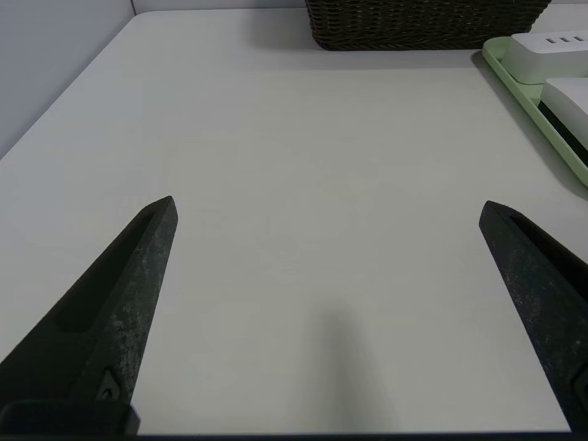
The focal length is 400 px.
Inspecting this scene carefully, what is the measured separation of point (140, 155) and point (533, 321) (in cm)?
28.2

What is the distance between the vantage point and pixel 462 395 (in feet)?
0.545

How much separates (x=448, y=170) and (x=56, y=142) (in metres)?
0.305

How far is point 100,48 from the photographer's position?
0.466m

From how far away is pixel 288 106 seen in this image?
34.8 centimetres

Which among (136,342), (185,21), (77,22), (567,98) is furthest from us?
(185,21)

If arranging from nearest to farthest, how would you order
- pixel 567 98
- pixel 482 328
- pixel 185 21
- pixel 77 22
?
pixel 482 328 → pixel 567 98 → pixel 77 22 → pixel 185 21

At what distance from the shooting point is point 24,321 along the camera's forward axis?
20.0cm

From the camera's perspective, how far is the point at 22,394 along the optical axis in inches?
2.42

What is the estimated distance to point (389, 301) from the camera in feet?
0.659

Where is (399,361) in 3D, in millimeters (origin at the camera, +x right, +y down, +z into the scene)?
(48, 64, 178)

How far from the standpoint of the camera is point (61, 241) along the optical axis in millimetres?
240

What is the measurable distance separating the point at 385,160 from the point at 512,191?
0.086 m

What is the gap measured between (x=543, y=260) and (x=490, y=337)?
0.109 m

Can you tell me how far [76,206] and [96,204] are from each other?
1.3 cm

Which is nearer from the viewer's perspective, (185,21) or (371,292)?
(371,292)

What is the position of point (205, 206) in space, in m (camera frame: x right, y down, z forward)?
(-0.057, -0.009, 0.258)

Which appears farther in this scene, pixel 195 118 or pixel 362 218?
pixel 195 118

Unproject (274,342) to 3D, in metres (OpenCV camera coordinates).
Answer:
(-0.009, 0.058, 0.187)

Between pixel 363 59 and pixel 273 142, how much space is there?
17.8 centimetres

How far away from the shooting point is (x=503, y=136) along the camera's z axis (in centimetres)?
30.3

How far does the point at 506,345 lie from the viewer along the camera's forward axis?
0.181m

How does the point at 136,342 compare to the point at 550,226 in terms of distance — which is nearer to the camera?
the point at 136,342
